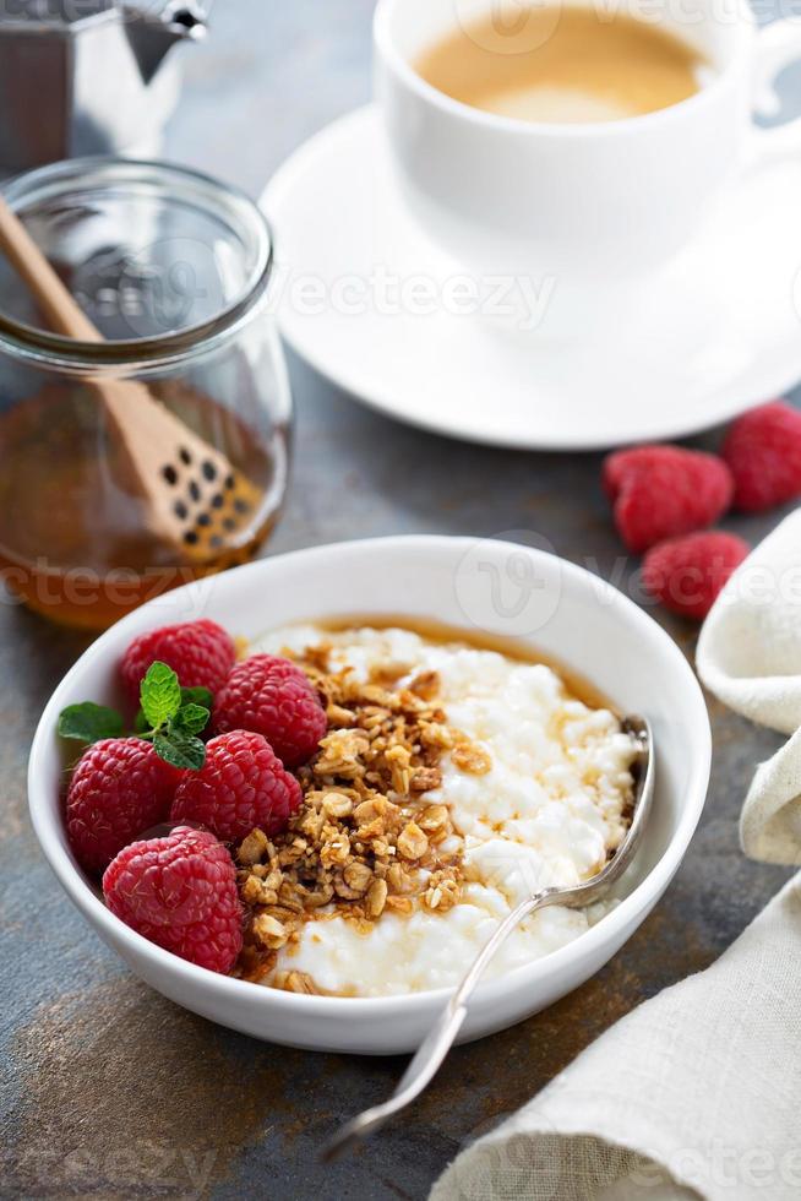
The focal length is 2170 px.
Please report the distance between the lens and the white bowl. Give it in mm. Number only.
448

How much distance separates the camera from the silver spoon? Give it in mm. Number only.
368

Verify: the point at (x=337, y=322) has smaller depth from the camera than the raspberry at (x=179, y=896). (yes/no)
No

Need depth of the point at (x=58, y=406) from the camera. Give it in mm. Number only.
458

Estimate the distance between the camera and the point at (x=181, y=560). Give it in mm. Number only.
469

Estimate how far the white bowl at (x=455, y=601) lies from the silver spoon at (x=506, y=927) in the physical scene. Give it in mm. Number only.
97

Judging from the image, how far is the raspberry at (x=179, y=896) from the point at (x=232, y=484)? Give it in mm. Number only.
135

What is the distance between the point at (x=58, y=406) and the point at (x=337, y=322), measured point to point? Give it in mm. Number only.
104

